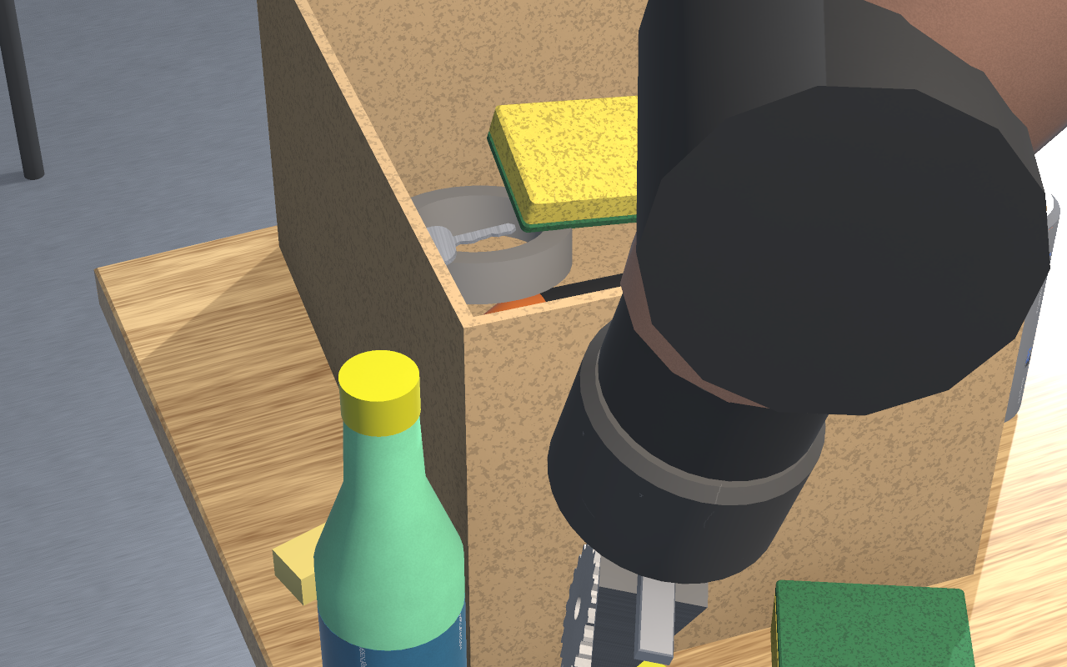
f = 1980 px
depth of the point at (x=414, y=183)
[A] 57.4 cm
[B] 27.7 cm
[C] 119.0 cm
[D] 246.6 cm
C
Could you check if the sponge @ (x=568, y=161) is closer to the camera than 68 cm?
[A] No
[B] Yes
A
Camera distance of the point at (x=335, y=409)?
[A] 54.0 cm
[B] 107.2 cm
B
